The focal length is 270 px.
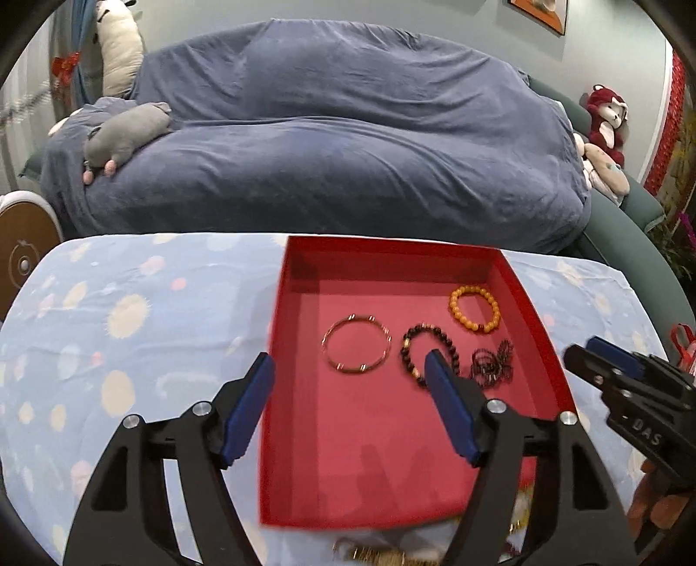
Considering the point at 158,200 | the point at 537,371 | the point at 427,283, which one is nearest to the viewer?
the point at 537,371

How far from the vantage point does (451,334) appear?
250 millimetres

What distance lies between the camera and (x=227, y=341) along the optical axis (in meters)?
0.223

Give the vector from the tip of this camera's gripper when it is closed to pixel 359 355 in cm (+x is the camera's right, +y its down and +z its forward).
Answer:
(1.1, 2.8, 9.8)

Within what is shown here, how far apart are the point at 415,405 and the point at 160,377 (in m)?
0.226

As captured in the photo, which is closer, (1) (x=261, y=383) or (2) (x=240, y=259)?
(1) (x=261, y=383)

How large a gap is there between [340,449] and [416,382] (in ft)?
0.281

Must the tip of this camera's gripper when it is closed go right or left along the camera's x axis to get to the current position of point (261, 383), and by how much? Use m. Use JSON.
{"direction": "left", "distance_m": 0.034}

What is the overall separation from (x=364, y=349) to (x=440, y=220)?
0.638 metres

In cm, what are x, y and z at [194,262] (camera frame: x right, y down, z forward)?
(-18.7, -2.5, 28.7)

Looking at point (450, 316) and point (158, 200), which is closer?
point (450, 316)

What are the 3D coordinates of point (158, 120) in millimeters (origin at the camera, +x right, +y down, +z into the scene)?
(-770, -659, 726)

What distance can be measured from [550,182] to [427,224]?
609 mm

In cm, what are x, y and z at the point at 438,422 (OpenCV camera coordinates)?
(7.4, 11.4, 18.8)

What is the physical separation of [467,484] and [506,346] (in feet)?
0.461

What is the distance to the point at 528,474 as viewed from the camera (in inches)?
5.76

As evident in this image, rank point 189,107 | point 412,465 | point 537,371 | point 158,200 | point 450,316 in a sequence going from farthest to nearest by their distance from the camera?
point 189,107 → point 158,200 → point 450,316 → point 537,371 → point 412,465

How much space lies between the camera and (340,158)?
67.8cm

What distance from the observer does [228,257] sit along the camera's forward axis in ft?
0.975

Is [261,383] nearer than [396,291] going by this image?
Yes

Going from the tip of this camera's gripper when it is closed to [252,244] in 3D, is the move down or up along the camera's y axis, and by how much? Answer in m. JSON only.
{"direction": "up", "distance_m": 0.083}

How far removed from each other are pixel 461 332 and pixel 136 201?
90.8 centimetres

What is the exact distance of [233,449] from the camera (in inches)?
2.52

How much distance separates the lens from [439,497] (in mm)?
144

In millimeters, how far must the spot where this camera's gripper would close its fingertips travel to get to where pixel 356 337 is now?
111

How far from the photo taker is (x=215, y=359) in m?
0.209

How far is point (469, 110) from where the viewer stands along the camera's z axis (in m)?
0.879
